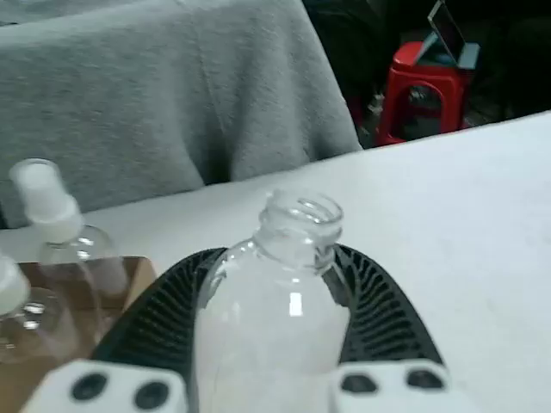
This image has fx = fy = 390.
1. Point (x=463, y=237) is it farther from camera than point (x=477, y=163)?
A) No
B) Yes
A) No
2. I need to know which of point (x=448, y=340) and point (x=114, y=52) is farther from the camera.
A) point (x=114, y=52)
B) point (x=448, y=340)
A) point (x=114, y=52)
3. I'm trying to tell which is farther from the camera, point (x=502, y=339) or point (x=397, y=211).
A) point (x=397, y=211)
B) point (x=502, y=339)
A) point (x=397, y=211)
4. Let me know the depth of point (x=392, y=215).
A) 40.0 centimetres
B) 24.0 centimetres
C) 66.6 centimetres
A) 40.0 centimetres
